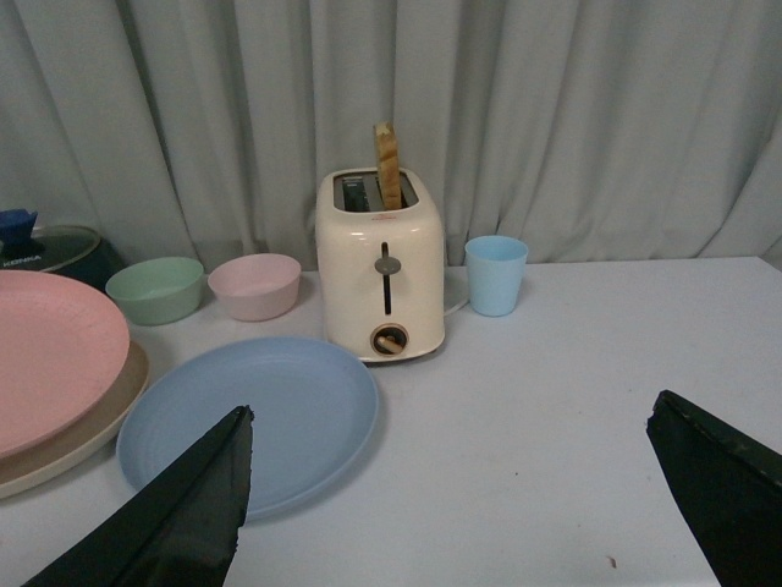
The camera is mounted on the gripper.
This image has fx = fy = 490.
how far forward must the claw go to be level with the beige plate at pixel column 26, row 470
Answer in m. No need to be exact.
0.19 metres
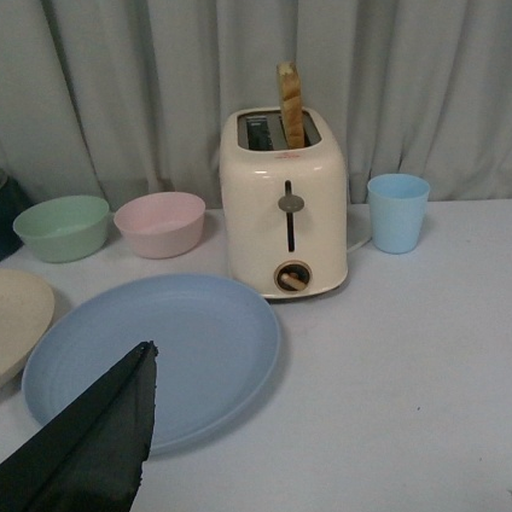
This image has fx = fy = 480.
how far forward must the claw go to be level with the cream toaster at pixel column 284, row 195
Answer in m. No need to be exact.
0.35 metres
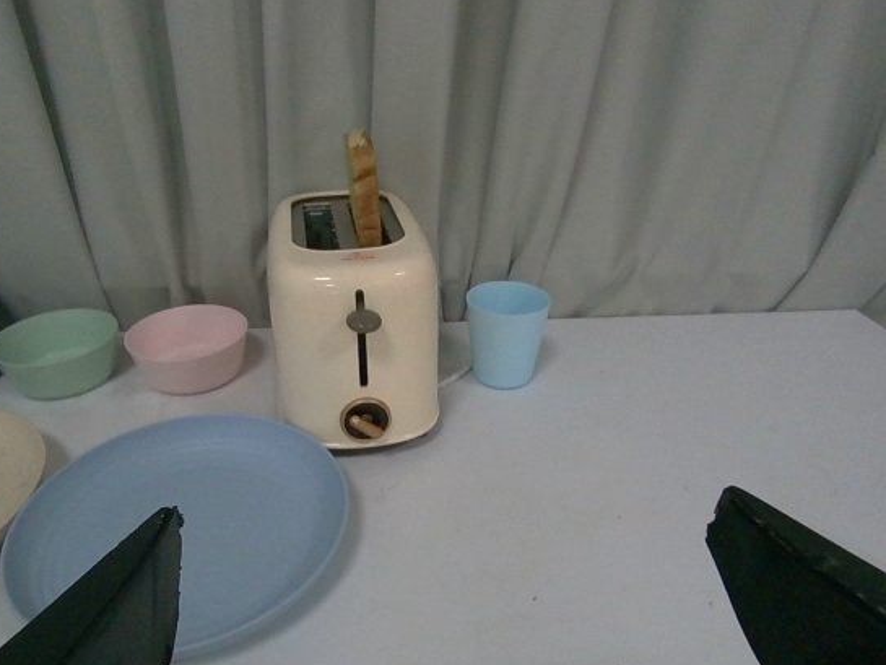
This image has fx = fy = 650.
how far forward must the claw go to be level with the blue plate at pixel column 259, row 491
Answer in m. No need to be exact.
0.30 metres
